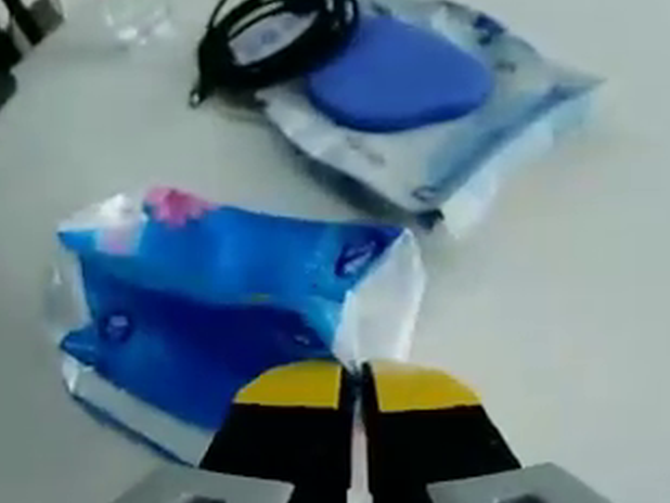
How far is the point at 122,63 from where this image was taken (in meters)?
0.35

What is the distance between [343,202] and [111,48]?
335 millimetres

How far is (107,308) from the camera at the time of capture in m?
0.16

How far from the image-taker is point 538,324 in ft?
0.46

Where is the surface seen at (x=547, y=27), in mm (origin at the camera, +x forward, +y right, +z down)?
(213, 119, -121)

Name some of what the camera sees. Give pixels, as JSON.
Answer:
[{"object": "blue packet", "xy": [222, 295]}, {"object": "coiled black cable", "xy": [280, 9]}]

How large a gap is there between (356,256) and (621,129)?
0.431ft

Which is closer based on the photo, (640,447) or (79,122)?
(640,447)

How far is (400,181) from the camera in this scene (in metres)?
0.17

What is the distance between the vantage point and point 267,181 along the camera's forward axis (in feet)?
0.69

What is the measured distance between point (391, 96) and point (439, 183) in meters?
0.06

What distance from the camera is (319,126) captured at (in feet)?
0.68

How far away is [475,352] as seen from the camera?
5.57 inches

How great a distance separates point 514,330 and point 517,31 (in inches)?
6.75

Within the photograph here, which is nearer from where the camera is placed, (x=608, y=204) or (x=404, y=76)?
(x=608, y=204)

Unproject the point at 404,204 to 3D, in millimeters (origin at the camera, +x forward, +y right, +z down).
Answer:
(155, 24, -16)

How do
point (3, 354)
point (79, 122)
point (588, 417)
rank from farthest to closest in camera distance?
point (79, 122), point (3, 354), point (588, 417)

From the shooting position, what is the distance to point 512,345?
0.14 m
